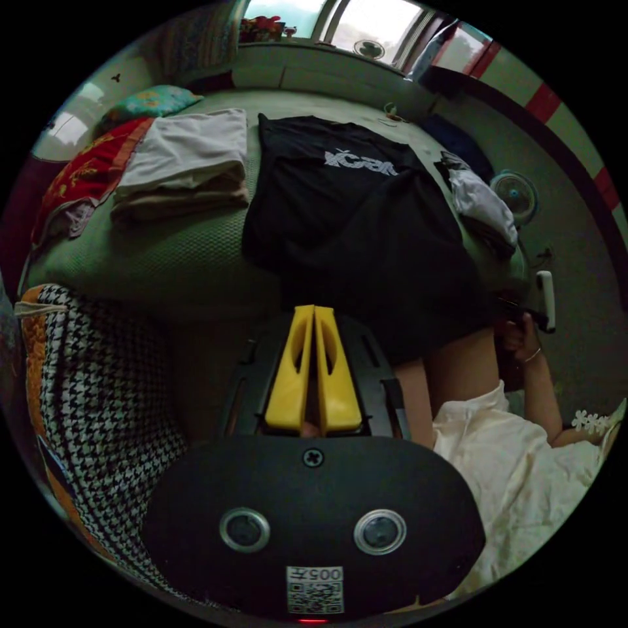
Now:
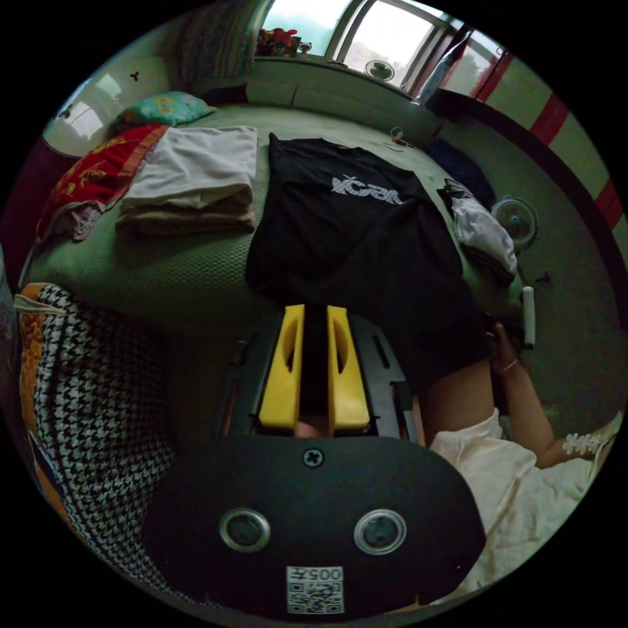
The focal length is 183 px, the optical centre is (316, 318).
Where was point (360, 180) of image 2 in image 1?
[354, 153]
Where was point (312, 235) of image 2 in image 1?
[307, 207]
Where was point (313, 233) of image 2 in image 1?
[308, 205]
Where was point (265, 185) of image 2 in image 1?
[257, 162]
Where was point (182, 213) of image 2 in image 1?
[175, 195]
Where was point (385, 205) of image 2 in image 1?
[380, 176]
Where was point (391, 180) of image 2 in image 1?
[386, 153]
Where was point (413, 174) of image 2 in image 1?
[408, 148]
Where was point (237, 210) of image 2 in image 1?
[230, 187]
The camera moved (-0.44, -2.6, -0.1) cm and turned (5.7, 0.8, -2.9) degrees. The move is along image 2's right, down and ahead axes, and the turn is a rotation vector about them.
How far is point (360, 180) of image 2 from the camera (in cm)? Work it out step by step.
In image 1: (354, 153)
Lens distortion: too large to triangulate
Depth by eye ~ 53.5 cm
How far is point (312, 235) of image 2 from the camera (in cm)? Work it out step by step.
In image 1: (307, 207)
Lens distortion: too large to triangulate
Depth by eye ~ 39.3 cm
